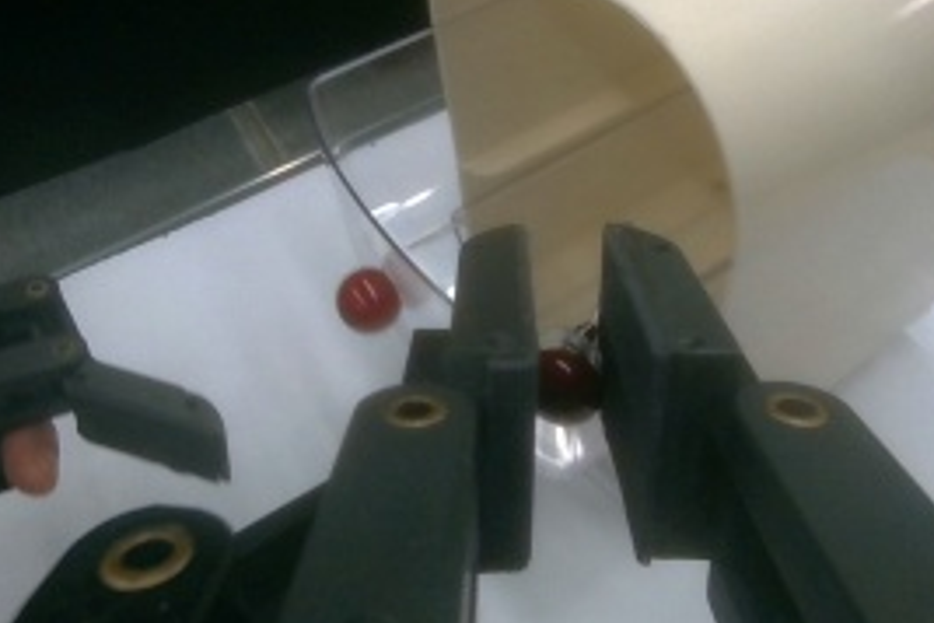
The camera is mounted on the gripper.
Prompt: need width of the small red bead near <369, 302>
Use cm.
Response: 1.6 cm

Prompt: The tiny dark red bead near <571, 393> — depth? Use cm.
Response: 9.3 cm

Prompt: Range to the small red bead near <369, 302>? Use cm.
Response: 19.4 cm

